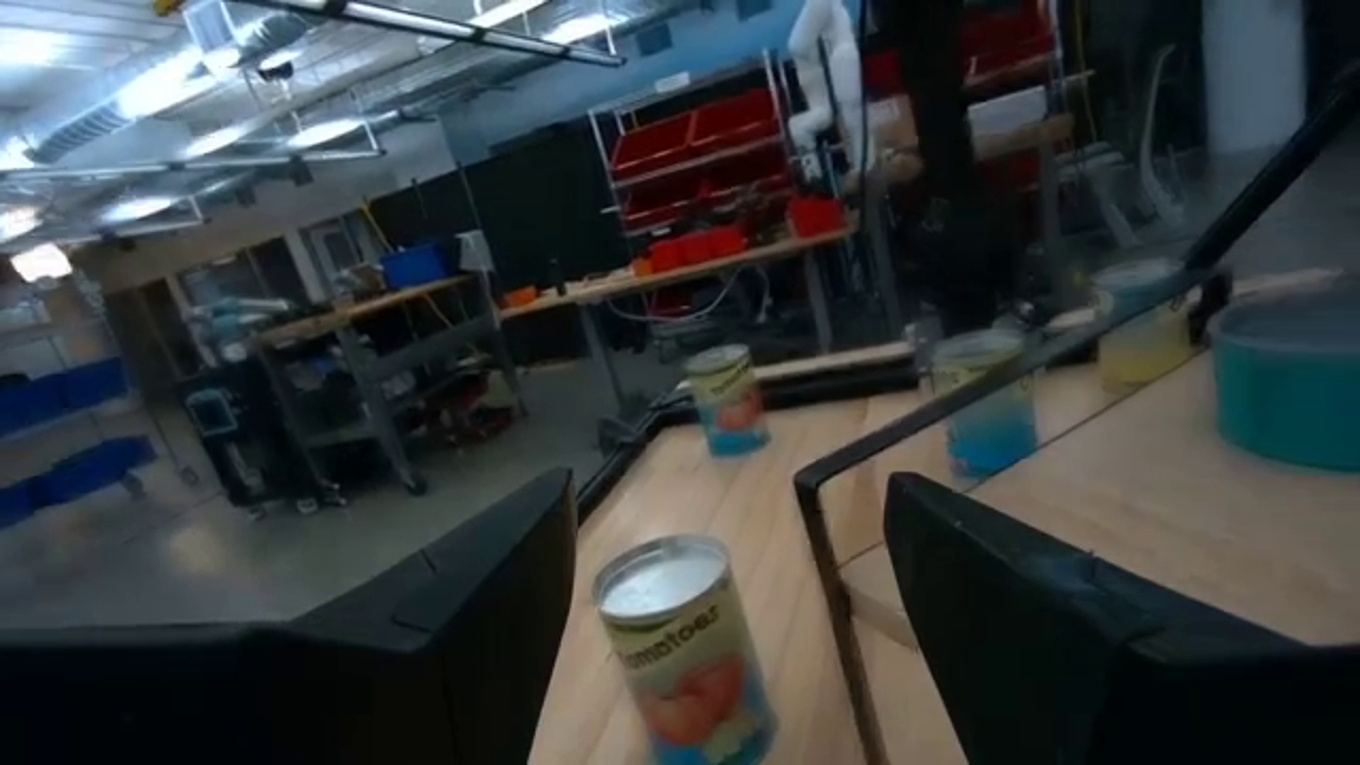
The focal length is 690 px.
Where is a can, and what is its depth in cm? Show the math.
Location: (668, 602)
Edge pixels: (625, 674), (751, 637)
Size in pixels = sqrt((751 - 625)^2 + (674 - 637)^2) = 131 px
Actual size ≈ 6.1 cm
Depth = focal length * actual size / size in pixels = 690 * 6.1 / 131 = 32.1 cm
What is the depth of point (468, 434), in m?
3.956
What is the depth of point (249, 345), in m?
3.421
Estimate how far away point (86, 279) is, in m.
4.506
